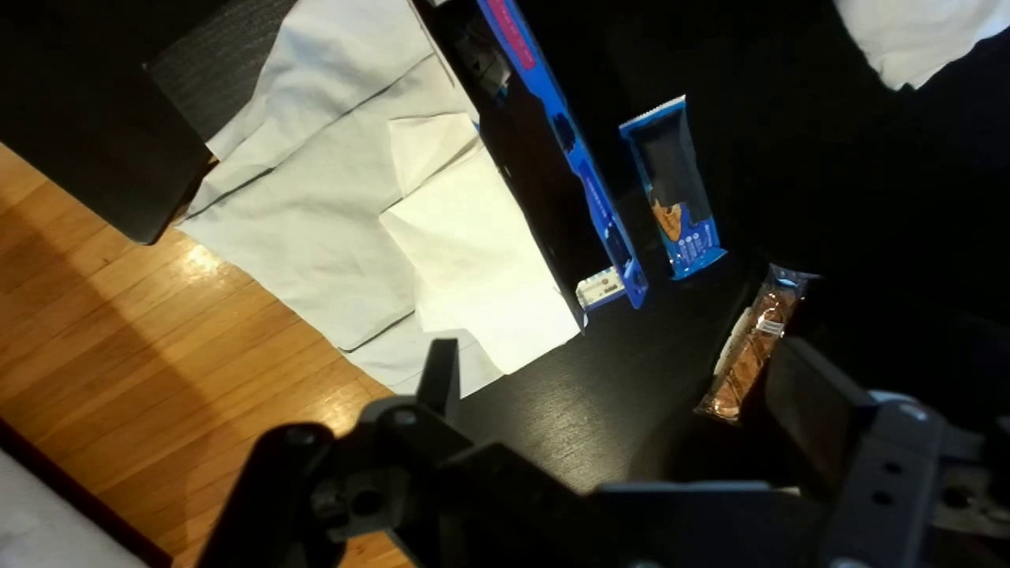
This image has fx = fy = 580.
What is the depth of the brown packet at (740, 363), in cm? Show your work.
True size ≈ 15.2 cm
Edges: (713, 417), (790, 270)
Apparent size = √((790 − 713)² + (417 − 270)²) = 166 px
Depth = focal length × true size ÷ apparent size = 580 × 15.2 ÷ 166 = 53.1 cm
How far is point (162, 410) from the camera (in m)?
1.456
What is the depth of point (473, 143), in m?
0.411
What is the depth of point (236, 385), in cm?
142.1
